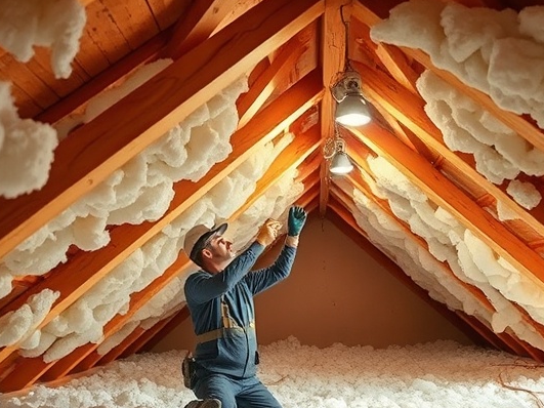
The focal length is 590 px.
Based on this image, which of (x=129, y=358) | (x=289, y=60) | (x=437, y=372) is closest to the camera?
(x=289, y=60)

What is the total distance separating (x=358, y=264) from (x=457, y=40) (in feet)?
15.3

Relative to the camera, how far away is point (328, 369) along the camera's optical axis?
4681 millimetres

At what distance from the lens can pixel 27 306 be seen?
8.78ft

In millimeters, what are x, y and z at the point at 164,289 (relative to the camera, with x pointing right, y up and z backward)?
(-789, -633, -4413)

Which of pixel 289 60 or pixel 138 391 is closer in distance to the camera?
pixel 289 60

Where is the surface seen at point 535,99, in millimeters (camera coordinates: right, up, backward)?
(694, 274, -1518)

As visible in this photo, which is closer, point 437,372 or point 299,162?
point 299,162

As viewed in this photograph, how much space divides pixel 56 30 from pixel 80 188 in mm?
604

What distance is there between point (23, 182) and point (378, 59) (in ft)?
5.76

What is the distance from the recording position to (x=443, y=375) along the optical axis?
13.8 feet

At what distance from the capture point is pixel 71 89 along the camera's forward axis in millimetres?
1852

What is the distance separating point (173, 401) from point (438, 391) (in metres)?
1.65

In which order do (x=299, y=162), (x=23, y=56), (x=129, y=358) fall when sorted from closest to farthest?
1. (x=23, y=56)
2. (x=299, y=162)
3. (x=129, y=358)

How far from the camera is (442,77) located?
77.6 inches

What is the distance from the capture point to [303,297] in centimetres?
607

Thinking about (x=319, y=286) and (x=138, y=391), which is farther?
(x=319, y=286)

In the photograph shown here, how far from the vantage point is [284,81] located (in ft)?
9.37

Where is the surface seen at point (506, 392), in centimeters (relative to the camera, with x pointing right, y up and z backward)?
(145, -117, -354)

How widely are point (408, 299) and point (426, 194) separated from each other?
3055 mm

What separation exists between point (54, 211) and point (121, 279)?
1.34 metres

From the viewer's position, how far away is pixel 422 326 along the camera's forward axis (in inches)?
235

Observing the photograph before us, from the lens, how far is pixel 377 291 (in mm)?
6032
